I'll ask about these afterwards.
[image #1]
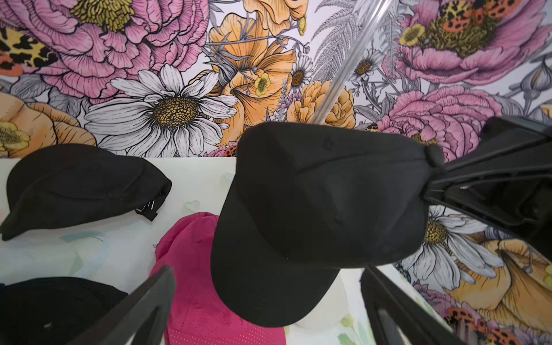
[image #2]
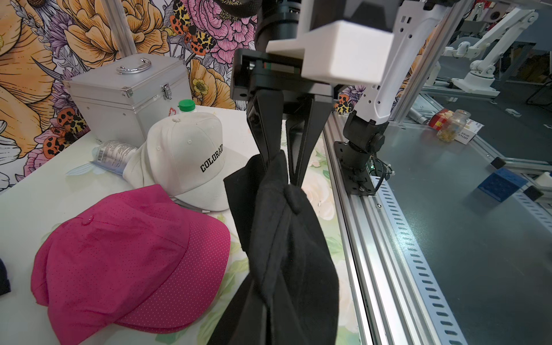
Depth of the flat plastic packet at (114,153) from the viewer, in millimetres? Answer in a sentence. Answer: It's about 469 millimetres away.
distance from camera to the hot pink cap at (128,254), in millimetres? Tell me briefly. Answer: Estimated at 276 millimetres.
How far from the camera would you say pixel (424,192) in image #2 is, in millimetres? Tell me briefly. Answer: Close to 493 millimetres.
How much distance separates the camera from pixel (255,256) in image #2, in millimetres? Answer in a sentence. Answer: It's roughly 79 millimetres from the lens.
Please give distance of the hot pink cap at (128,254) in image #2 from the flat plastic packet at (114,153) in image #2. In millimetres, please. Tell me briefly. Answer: Somewhere around 298 millimetres.
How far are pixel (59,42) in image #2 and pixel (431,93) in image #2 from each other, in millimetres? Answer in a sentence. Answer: I get 1492 millimetres.
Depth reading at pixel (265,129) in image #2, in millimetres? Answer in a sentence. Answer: That's 162 millimetres.
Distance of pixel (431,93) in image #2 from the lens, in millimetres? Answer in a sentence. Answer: It's about 1021 millimetres away.
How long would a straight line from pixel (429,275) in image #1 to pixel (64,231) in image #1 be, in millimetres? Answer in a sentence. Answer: It comes to 897 millimetres.
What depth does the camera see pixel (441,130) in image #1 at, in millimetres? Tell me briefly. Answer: 572 millimetres or so.
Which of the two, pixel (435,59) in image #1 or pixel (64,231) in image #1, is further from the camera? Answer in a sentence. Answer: My answer is pixel (435,59) in image #1.
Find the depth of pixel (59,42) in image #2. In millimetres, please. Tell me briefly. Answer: Maybe 490 millimetres.
